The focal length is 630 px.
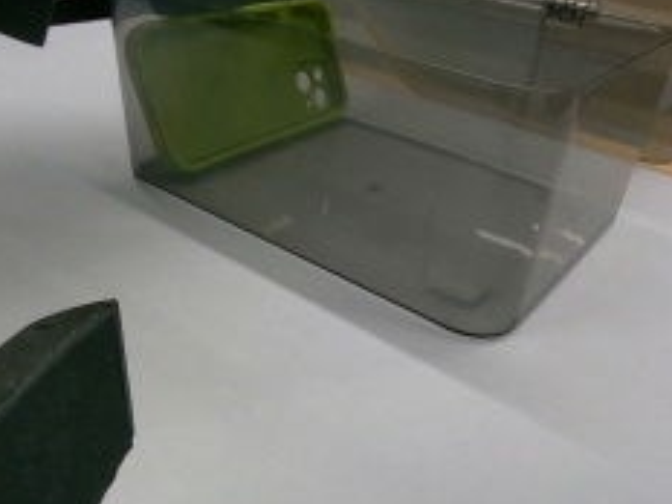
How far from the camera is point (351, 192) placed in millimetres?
250

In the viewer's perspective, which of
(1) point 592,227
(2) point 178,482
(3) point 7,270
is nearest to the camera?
(2) point 178,482

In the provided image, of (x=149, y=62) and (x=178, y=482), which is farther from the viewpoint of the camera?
(x=149, y=62)

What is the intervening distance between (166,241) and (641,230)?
0.800 ft

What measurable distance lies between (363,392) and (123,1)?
8.18 inches

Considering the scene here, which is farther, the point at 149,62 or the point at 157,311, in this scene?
the point at 149,62

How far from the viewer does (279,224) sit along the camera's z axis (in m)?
0.283

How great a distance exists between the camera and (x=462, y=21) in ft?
1.215

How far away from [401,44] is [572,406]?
26.4 centimetres

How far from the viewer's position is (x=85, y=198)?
320 mm

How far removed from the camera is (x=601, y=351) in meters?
0.241

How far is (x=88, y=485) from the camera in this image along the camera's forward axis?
81 millimetres

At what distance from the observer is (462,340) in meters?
0.242

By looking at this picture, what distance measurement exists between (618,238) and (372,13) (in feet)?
0.674

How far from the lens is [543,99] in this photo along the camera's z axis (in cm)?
19.8

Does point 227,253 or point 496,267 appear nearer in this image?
point 496,267

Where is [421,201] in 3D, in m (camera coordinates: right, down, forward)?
(0.032, -0.018, 0.231)

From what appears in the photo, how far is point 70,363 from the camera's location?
0.253 ft

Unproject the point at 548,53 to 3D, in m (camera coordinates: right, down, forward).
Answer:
(0.118, -0.109, 0.346)

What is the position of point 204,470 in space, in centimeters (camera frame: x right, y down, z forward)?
(-3.8, 6.4, 18.2)

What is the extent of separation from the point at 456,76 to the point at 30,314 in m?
0.176

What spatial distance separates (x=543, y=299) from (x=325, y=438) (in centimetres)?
12.4

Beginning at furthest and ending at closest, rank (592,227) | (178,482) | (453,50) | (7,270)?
1. (453,50)
2. (592,227)
3. (7,270)
4. (178,482)
